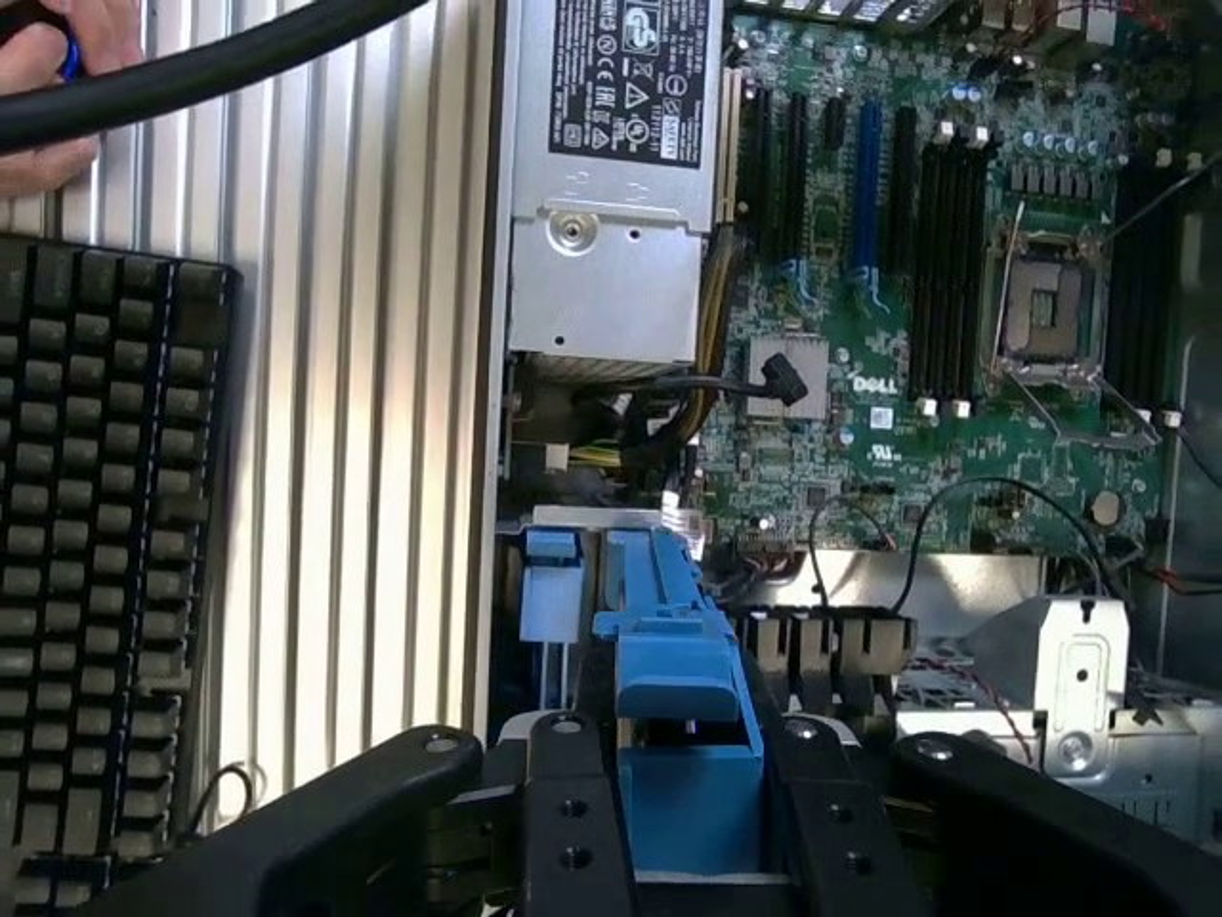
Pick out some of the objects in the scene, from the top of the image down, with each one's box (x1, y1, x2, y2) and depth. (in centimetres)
silver power supply: [510, 0, 722, 380], 24.6 cm
green motherboard: [697, 17, 1165, 554], 43.0 cm
black keyboard: [0, 237, 241, 913], 34.7 cm
black cable connector: [573, 353, 810, 407], 34.1 cm
blue plastic bracket: [519, 529, 584, 644], 26.1 cm

